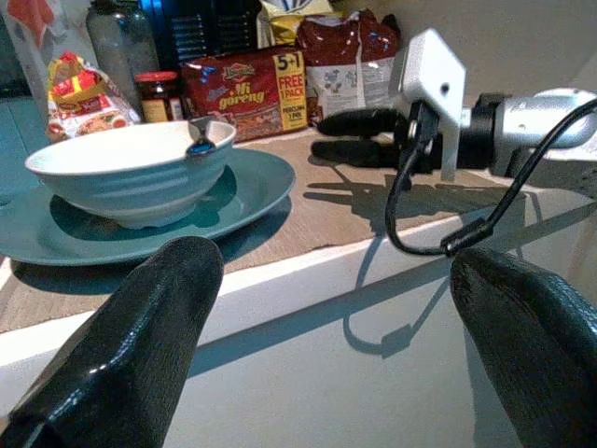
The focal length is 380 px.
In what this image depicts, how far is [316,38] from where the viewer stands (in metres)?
0.60

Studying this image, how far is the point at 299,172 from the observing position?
1.429ft

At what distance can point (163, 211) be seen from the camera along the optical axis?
29.5 centimetres

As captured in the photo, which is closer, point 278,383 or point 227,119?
point 278,383

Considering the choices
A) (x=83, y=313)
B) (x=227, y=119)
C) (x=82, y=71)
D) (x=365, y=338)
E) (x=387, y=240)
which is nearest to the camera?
(x=83, y=313)

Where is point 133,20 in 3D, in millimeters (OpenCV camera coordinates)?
(-259, -311, 581)

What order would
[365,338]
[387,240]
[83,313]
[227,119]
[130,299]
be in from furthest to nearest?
[227,119] → [365,338] → [387,240] → [83,313] → [130,299]

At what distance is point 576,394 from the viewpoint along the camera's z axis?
0.06 metres

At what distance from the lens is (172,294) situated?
0.07 m

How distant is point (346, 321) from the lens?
13.13 inches

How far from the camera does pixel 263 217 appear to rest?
0.33 meters

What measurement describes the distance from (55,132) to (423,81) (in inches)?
18.30

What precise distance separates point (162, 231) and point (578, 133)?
31.3 cm

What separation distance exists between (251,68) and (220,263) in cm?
52.6

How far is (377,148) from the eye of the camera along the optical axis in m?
0.31

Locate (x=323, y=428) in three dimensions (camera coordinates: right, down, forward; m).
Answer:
(0.022, 0.214, 0.390)

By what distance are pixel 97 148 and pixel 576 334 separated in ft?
1.28

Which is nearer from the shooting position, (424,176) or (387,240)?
(387,240)

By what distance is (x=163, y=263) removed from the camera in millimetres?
79

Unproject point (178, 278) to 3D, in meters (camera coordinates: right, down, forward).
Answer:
(-0.025, 0.011, 0.077)

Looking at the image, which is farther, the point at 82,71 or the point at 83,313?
the point at 82,71

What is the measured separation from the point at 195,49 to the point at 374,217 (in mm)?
574

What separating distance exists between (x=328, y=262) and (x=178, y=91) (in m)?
0.45
